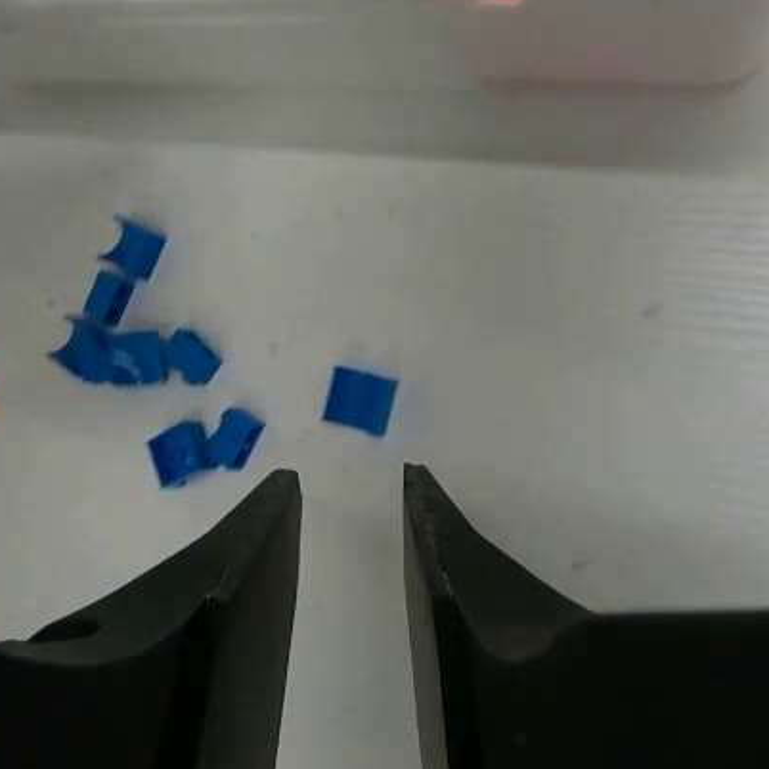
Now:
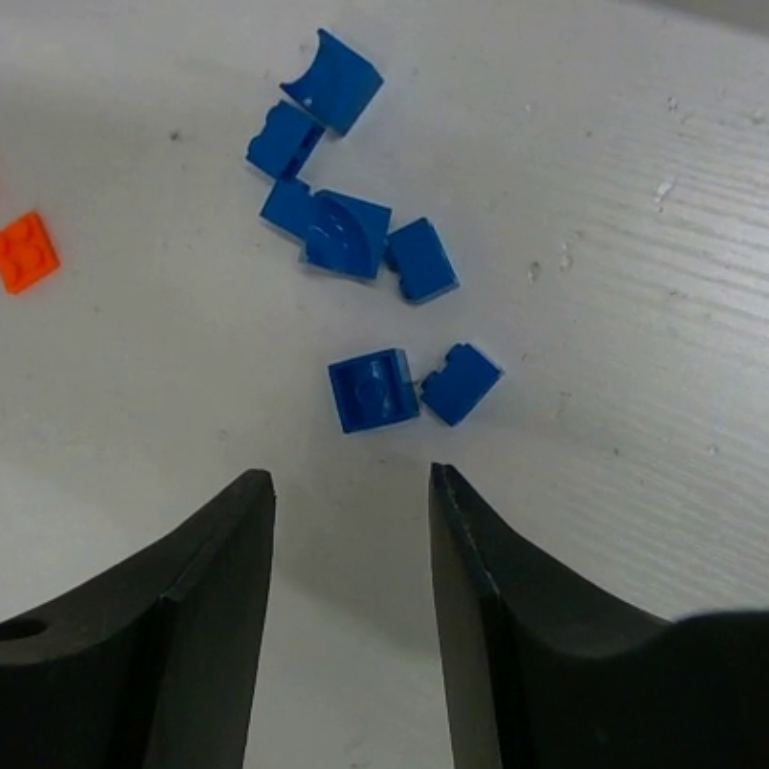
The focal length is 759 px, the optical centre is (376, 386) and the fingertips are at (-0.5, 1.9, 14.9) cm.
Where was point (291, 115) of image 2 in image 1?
[108, 278]
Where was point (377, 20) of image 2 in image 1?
[156, 202]
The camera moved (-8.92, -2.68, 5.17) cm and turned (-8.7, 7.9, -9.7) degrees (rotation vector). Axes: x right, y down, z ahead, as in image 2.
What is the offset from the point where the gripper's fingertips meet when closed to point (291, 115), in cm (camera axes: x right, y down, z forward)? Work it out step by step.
Same point in image 1: (108, 278)
Lens distortion: small
Without the rotation = (108, 278) rotated by (8.7, -7.9, 9.7) degrees = (5, 88)
Parallax in x = 5 - 291 = -286 px
Pixels from centre = 5 - 376 = -371 px
Depth = (focal length * move right - pixels from centre * move ahead) / parallax = (759 * (-8.92) - (-371) * 5.17) / (-286) = (-6770.28 - (-1918.07)) / (-286) = -4852.21 / (-286) = 17.0 cm
Right of the camera = (x - centre x) * depth / focal length = (291 - 376) * 17.0 / 759 = -1.9 cm
Down from the camera = (y - centre y) * depth / focal length = (115 - 386) * 17.0 / 759 = -6.1 cm
From the fingertips = (right, down, depth) - fingertips = (-1.9, -6.1, 17.0) - (-0.5, 1.9, 14.9) = (-1.4, -8.0, 2.1) cm
Between the fingers? no
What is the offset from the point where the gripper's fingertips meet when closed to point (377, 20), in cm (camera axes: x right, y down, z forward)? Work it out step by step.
Same point in image 1: (156, 202)
Lens distortion: small
Without the rotation = (156, 202) rotated by (8.7, -7.9, 9.7) degrees = (70, 13)
Parallax in x = 70 - 377 = -307 px
Pixels from centre = 70 - 376 = -306 px
Depth = (focal length * move right - pixels from centre * move ahead) / parallax = (759 * (-8.92) - (-306) * 5.17) / (-307) = (-6770.28 - (-1582.02)) / (-307) = -5188.26 / (-307) = 16.9 cm
Right of the camera = (x - centre x) * depth / focal length = (377 - 376) * 16.9 / 759 = 0.0 cm
Down from the camera = (y - centre y) * depth / focal length = (20 - 386) * 16.9 / 759 = -8.1 cm
From the fingertips = (right, down, depth) - fingertips = (0.0, -8.1, 16.9) - (-0.5, 1.9, 14.9) = (0.5, -10.0, 2.0) cm
Between the fingers? no
